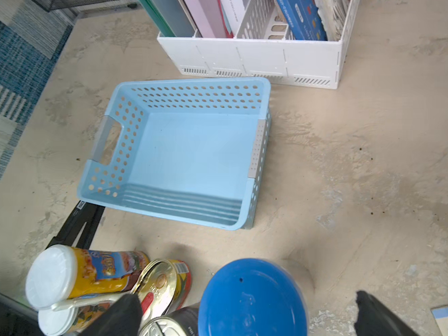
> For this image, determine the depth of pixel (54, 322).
13.6 in
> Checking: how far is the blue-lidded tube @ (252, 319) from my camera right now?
5.1 in
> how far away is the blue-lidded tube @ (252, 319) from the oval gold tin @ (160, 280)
9.6 in
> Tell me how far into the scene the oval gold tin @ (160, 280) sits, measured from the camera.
13.4 in
